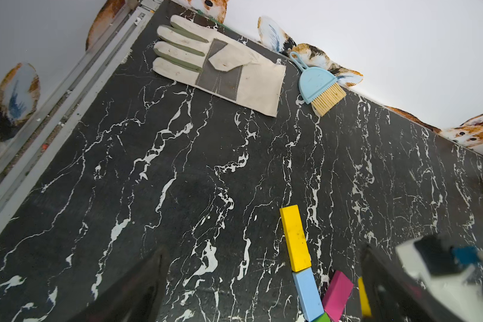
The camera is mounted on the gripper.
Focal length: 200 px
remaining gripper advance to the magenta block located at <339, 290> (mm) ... 117
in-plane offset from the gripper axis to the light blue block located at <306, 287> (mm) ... 61 to the right / 227 down
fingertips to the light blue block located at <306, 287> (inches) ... 10.2
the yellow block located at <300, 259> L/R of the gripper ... right
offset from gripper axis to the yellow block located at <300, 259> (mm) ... 54 to the right / 202 down
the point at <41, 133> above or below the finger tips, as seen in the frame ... above
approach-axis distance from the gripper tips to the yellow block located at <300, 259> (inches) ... 5.3
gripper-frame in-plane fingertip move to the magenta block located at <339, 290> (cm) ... 11.7 to the right / 24.6 down
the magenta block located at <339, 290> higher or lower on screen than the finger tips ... lower
